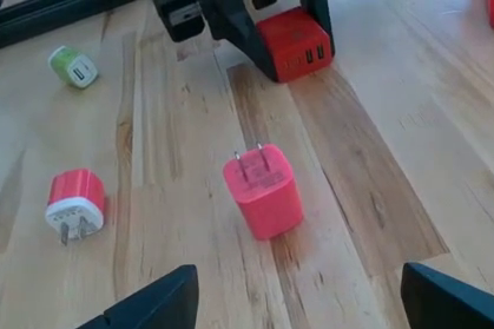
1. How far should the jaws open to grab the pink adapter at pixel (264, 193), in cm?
3.1 centimeters
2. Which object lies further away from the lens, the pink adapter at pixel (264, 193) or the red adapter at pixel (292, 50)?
the red adapter
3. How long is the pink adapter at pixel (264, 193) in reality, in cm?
4.9 centimeters
